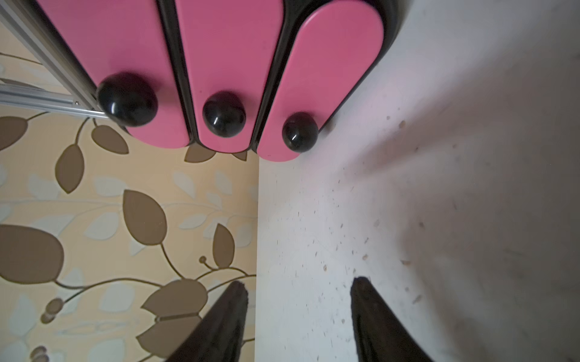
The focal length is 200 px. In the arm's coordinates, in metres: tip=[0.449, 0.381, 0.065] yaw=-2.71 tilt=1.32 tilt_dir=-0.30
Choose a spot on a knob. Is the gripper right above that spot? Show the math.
Knob: at (125, 96)
Spot straight below the gripper: (392, 284)
Gap right in the image ≈ -0.036 m
Gap up in the image ≈ 0.098 m
Image right, in the arm's axes = (cos(yaw), sin(yaw)) = (cos(-2.71), sin(-2.71)) = (-0.908, -0.418)
Image up, in the arm's axes = (-sin(yaw), cos(yaw)) = (0.418, -0.908)
Move = gap right * image right + gap up * image up = -0.036 * (-0.908, -0.418) + 0.098 * (0.418, -0.908) = (0.074, -0.074) m
Target = tip + move = (0.449, 0.381) + (0.074, -0.074) = (0.523, 0.307) m
Length of the move = sqrt(0.074^2 + (-0.074)^2) = 0.105 m
Lined up (within 0.02 m)? 0.105 >= 0.02, so no
